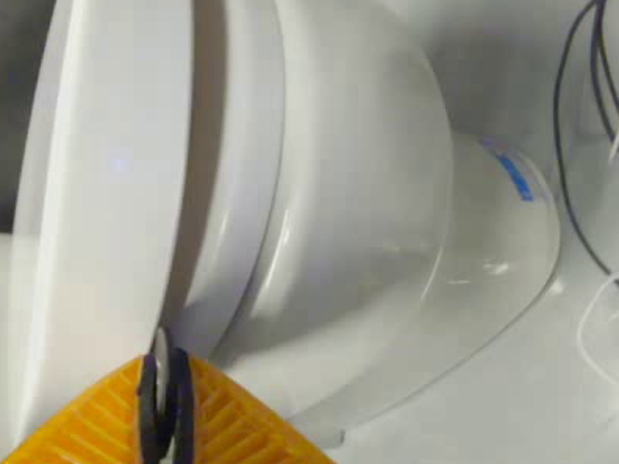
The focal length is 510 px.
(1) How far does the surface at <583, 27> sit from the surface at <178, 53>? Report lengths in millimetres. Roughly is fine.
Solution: 427 millimeters
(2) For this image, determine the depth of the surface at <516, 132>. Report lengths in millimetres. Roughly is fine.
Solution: 465 millimeters
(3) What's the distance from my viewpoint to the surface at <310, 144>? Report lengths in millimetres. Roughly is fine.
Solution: 141 millimeters
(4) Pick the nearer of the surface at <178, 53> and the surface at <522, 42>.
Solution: the surface at <178, 53>
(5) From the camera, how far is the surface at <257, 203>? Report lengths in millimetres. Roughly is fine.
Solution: 139 millimeters
